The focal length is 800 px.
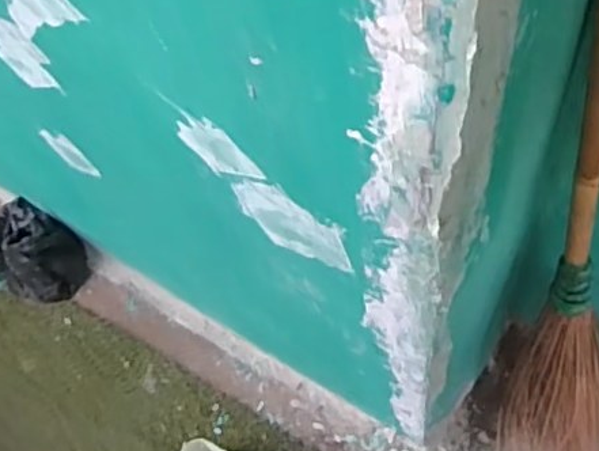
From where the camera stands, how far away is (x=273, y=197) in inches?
29.25

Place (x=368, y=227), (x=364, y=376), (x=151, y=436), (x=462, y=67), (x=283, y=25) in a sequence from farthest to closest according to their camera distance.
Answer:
(x=151, y=436) → (x=364, y=376) → (x=368, y=227) → (x=283, y=25) → (x=462, y=67)

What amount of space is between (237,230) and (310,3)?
1.693ft

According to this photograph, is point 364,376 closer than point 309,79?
No

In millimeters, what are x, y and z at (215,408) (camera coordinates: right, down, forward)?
(-150, 329, 1453)

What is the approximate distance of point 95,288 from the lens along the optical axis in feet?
5.25

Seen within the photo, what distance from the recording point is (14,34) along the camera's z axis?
81.1cm

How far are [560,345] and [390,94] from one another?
69.8cm

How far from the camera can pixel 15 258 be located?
1516 millimetres

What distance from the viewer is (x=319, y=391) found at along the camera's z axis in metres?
1.44

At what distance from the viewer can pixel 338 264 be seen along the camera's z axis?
31.49 inches

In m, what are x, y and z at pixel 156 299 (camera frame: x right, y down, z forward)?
(-0.274, 0.143, 1.564)

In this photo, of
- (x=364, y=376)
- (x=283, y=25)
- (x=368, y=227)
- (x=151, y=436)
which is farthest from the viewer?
(x=151, y=436)

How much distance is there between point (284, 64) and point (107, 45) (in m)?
0.24

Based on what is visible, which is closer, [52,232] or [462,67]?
[462,67]

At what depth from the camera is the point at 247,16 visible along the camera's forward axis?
49.6 cm

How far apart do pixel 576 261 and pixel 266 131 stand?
18.63 inches

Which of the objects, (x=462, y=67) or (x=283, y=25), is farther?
(x=283, y=25)

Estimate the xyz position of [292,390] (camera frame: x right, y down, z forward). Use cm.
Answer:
(-1.1, 30.0, 145.3)

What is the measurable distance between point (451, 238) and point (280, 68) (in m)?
0.19

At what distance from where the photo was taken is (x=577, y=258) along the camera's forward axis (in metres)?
0.92

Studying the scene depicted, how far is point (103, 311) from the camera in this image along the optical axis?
5.145ft

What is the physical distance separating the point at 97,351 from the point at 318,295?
0.72 m
